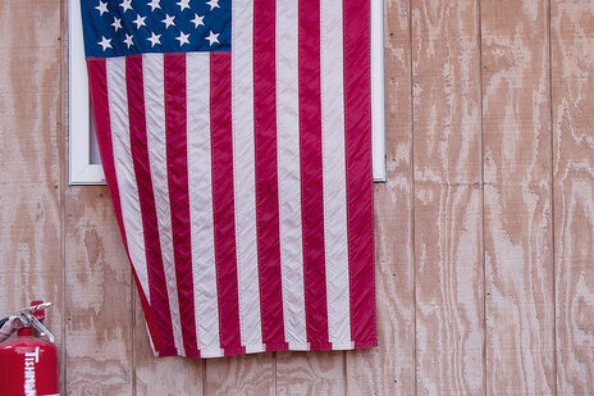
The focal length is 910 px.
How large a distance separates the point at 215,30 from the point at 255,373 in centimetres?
110

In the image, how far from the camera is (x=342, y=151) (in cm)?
290

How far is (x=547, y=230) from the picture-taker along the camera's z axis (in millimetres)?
2788

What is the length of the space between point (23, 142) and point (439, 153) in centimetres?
134

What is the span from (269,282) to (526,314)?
82 cm

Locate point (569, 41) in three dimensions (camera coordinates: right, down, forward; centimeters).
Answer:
(87, -50, 283)

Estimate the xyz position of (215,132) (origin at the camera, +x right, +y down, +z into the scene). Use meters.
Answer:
(-0.25, -0.20, 2.97)

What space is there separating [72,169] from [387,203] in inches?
40.0

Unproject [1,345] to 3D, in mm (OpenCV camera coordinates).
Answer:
(-864, 445, 2883)

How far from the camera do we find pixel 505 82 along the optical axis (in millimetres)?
2852

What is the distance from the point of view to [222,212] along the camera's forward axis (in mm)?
2958

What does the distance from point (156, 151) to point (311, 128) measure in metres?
0.49

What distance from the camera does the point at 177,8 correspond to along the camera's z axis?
3032mm

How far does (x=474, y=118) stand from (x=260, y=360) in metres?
1.03

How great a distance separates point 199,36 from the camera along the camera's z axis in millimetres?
3009

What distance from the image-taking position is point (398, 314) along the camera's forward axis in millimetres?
2866

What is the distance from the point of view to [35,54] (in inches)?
124

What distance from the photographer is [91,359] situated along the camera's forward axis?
9.99 feet
